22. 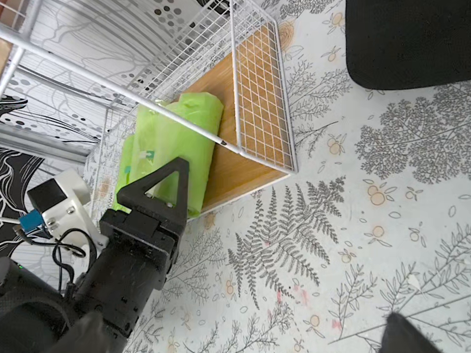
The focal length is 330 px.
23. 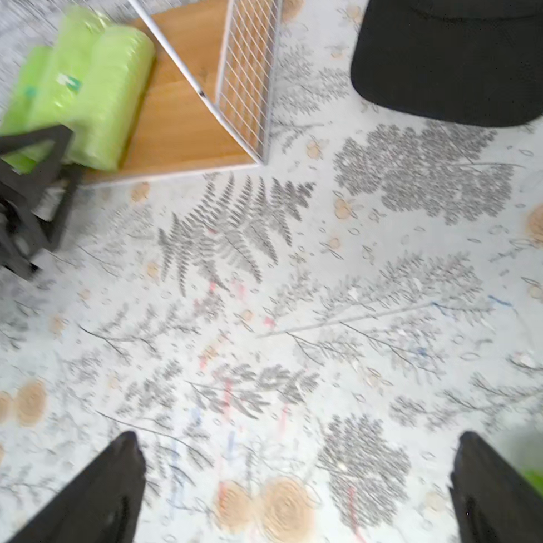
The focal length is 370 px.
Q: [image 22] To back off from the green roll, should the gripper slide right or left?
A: Right.
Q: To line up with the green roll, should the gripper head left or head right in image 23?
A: Left.
